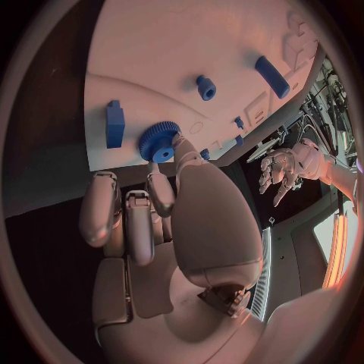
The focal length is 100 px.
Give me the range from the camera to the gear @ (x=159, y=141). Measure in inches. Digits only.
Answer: 4.4
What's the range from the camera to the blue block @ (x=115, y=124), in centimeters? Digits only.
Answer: 5.5
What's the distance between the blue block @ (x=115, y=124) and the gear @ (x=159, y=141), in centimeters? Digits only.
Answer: 5.9
